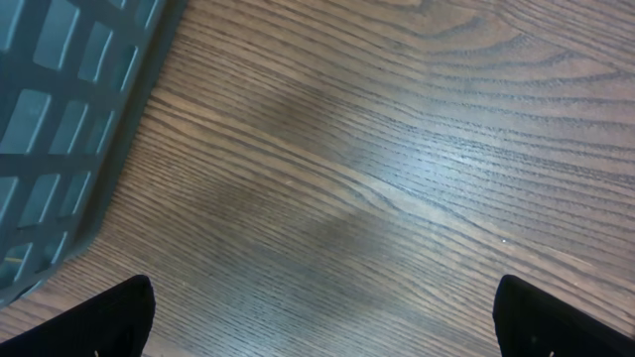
Operator: From the camera's viewpoint, is the grey basket seen at (60, 109) closer in than the spot at (411, 34)? True or false?
Robot: True.
Operator: distance camera the spot at (597, 171)
Give it in centimeters.
Robot: I'd say 20.4 centimetres.
Operator: How far away does the spot at (605, 16) sit from the point where this was shot (centimeters)?
Robot: Close to 20.3 centimetres.
Operator: How far does the camera sit from the spot at (343, 282) (centimeters)?
Robot: The camera is 21.6 centimetres from the spot at (343, 282).
Operator: What is the depth value of the spot at (290, 255) (centimeters)?
Robot: Maybe 21.8 centimetres.
Operator: What's the distance from my viewpoint to the spot at (411, 23) (centimeters)?
Robot: It's about 21.0 centimetres away.
Operator: what depth is the spot at (423, 70) at
Give it in centimeters.
Robot: Maybe 21.0 centimetres.
